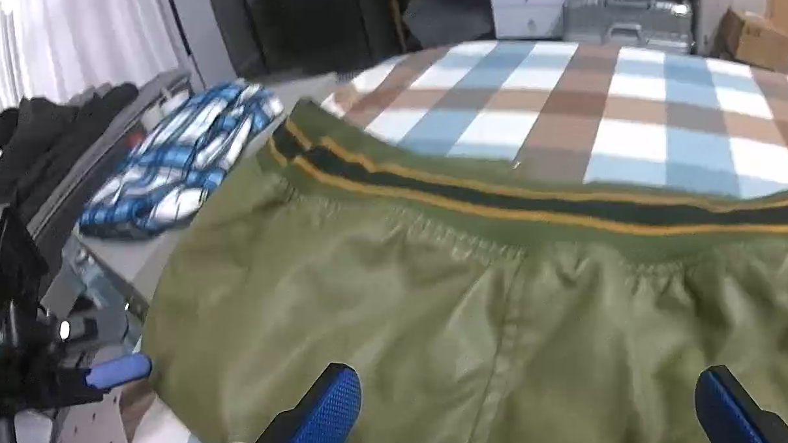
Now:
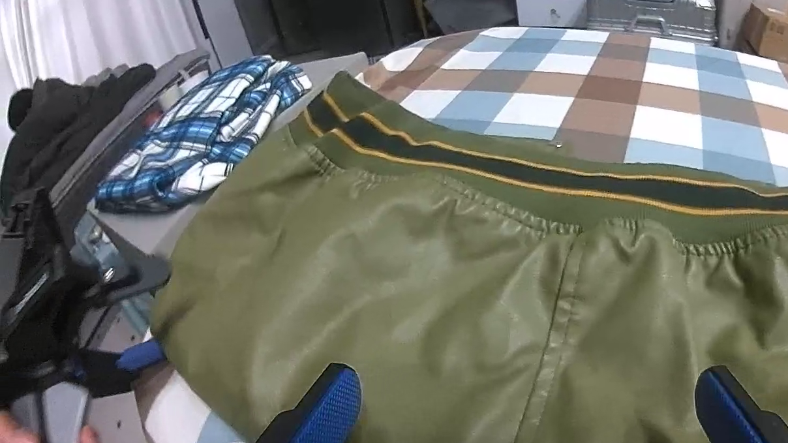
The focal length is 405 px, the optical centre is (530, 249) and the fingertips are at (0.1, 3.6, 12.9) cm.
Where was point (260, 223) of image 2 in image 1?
[233, 251]
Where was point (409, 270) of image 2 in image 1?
[365, 297]
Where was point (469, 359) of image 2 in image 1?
[420, 384]
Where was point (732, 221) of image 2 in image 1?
[682, 240]
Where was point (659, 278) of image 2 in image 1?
[602, 302]
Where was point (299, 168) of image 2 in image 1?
[265, 197]
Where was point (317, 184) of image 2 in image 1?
[283, 213]
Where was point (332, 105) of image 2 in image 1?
[295, 133]
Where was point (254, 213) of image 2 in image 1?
[228, 242]
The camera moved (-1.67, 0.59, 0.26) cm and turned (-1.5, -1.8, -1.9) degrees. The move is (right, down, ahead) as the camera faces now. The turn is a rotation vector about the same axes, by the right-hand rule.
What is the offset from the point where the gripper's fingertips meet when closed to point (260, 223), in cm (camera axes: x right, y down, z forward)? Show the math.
In image 1: (233, 251)
Lens distortion: too large to triangulate
Estimated depth ≈ 20.4 cm
Right of the camera ≈ -16.3 cm
Down from the camera ≈ -1.6 cm
Offset = (right, down, depth) - fingertips = (-16.3, -1.6, 20.4) - (0.1, 3.6, 12.9) = (-16.4, -5.2, 7.5) cm
If I closed now, would that point be between the fingertips? no
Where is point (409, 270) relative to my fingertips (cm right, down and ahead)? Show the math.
In image 1: (365, 297)
Lens distortion: too large to triangulate
Estimated depth ≈ 18.5 cm
Right of the camera ≈ -5.7 cm
Down from the camera ≈ 1.0 cm
Offset = (right, down, depth) - fingertips = (-5.7, 1.0, 18.5) - (0.1, 3.6, 12.9) = (-5.8, -2.6, 5.6) cm
If I closed now, would that point be between the fingertips? no
